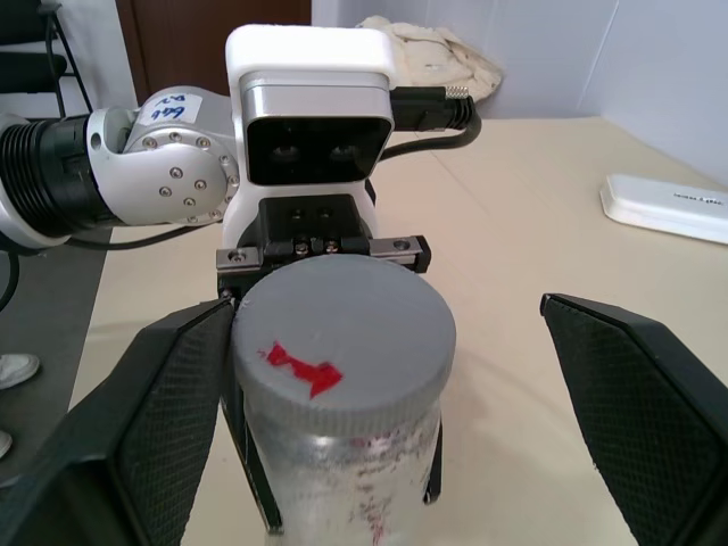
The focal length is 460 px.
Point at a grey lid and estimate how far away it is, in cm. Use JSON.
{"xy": [362, 315], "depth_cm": 9.7}
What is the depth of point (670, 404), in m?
0.063
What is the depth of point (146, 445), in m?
0.060
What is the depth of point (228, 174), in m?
0.219
